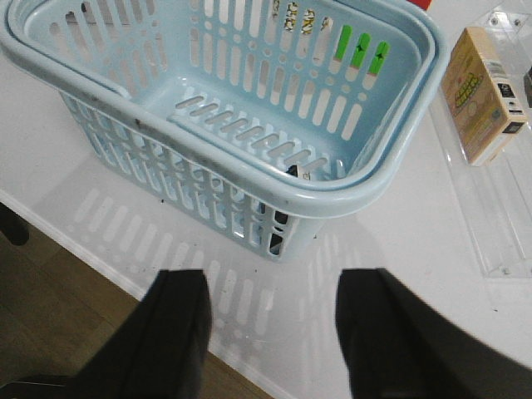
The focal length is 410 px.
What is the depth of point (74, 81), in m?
0.27
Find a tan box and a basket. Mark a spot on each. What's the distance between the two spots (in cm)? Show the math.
Tan box: pixel (485, 105), depth ≈ 46.8 cm
Basket: pixel (209, 101), depth ≈ 51.3 cm
Gap in the image plane ≈ 31.8 cm
Depth gap = 51.3 − 46.8 = 4.5 cm
Distance = √(gap in the image plane² + depth gap²) = √(31.8² + 4.5²) = 32.1 cm
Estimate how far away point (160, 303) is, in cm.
9.7
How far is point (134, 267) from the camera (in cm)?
39.7
